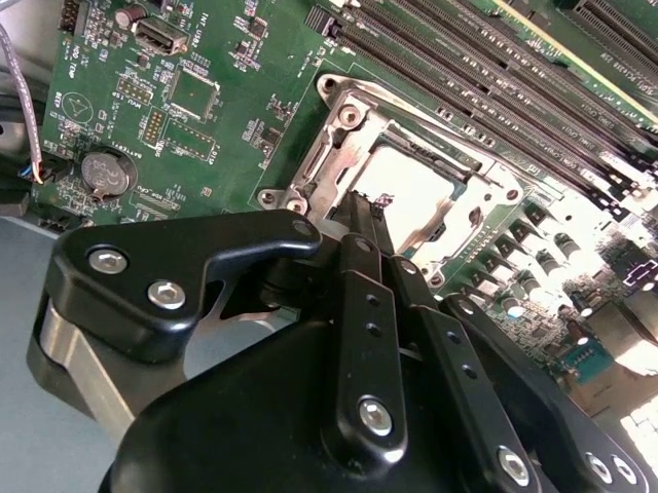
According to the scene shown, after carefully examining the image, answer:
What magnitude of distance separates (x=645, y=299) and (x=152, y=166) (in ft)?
0.813

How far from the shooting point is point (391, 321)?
0.089m

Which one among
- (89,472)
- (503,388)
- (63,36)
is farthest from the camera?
(63,36)

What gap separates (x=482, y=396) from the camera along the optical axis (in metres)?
0.079

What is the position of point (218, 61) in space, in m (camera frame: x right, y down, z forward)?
(-0.042, -0.070, 0.154)

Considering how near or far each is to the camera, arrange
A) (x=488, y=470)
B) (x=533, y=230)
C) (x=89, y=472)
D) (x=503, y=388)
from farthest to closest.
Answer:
1. (x=533, y=230)
2. (x=89, y=472)
3. (x=503, y=388)
4. (x=488, y=470)

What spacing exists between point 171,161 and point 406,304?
12.4 cm

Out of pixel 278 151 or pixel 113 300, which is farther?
pixel 278 151

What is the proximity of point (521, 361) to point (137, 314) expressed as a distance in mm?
93

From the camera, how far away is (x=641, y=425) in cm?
20.2

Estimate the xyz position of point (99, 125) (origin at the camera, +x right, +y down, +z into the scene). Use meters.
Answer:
(-0.095, -0.049, 0.168)

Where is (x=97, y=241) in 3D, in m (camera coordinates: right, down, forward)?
(-0.042, 0.000, 0.074)

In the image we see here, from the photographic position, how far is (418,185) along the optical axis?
0.562 ft

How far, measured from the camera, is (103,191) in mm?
178

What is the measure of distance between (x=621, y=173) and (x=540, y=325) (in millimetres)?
94

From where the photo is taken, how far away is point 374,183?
0.562 feet

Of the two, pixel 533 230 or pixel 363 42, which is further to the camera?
pixel 533 230

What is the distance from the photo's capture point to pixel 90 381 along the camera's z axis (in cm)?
6.9

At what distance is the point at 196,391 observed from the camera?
0.062 m

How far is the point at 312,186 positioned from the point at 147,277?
11.2 cm

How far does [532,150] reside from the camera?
0.550 feet

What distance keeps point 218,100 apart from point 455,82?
9.3 cm

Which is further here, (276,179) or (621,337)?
(621,337)
